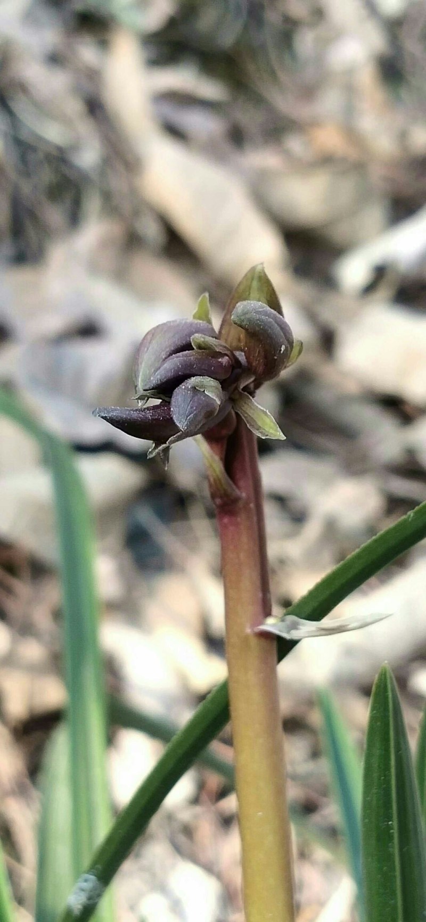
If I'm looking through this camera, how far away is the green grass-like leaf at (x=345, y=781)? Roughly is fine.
Roughly 26 centimetres.
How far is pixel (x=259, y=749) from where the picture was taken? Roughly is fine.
Estimated at 17 centimetres.
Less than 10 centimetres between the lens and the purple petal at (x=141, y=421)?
No.
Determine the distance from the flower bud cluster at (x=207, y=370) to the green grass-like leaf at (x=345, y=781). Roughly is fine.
That's roughly 15 centimetres.
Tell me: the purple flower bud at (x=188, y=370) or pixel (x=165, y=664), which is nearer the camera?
The purple flower bud at (x=188, y=370) sits closer.
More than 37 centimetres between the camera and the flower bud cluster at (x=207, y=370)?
No.
